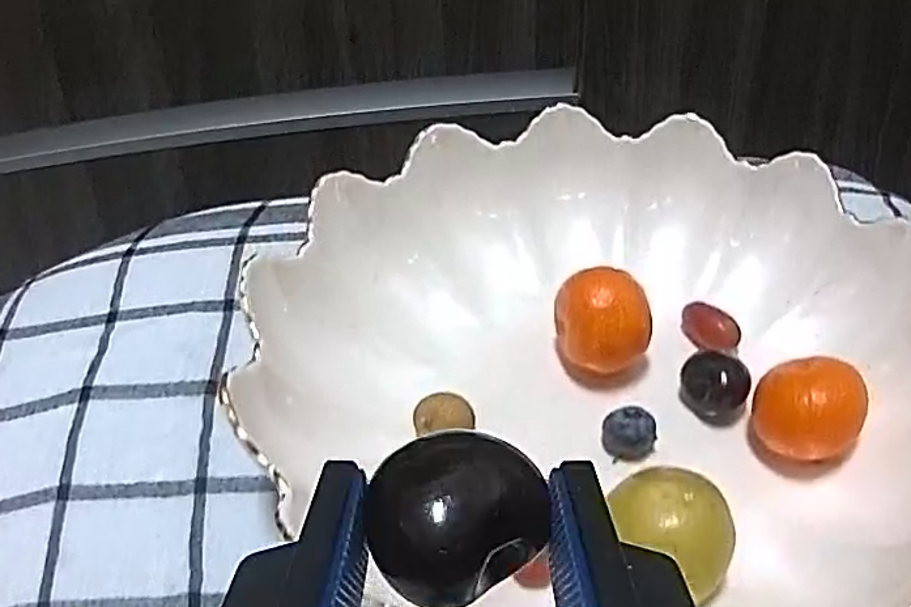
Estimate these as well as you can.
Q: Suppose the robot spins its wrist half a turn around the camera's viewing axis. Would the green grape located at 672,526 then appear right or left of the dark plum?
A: left
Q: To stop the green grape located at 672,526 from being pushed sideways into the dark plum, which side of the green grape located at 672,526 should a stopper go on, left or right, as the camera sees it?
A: left
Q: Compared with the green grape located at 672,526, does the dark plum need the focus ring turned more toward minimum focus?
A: yes
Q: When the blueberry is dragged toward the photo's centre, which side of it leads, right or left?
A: left
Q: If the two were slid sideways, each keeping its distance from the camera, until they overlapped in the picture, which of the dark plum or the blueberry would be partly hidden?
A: the blueberry
